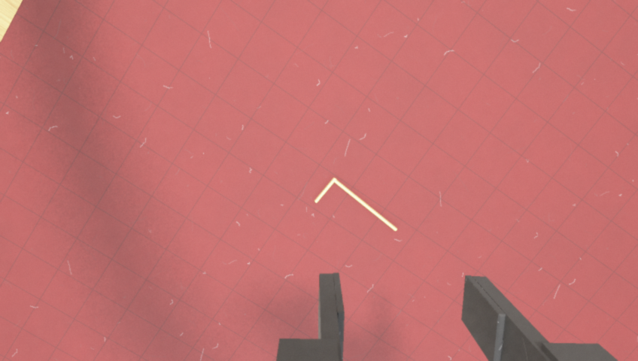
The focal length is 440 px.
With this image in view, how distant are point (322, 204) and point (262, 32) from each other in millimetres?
149

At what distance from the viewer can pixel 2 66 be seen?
0.35m

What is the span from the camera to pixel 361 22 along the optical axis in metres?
0.35

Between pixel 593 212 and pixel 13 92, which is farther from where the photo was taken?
pixel 593 212

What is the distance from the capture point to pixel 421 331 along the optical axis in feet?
1.34

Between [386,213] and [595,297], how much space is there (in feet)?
0.69

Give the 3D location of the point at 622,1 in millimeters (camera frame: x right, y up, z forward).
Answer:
(242, 142, 354)

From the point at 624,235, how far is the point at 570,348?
0.35 meters

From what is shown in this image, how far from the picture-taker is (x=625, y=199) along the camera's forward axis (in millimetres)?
387

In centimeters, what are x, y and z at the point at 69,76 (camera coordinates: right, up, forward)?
(-20.1, 8.4, 35.7)

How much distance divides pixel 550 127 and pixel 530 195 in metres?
0.06

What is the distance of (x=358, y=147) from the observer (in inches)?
14.70

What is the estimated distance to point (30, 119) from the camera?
0.36 metres

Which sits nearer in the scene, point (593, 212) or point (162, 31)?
point (162, 31)

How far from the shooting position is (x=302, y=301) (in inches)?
15.77

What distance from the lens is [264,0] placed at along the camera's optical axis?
0.35 meters
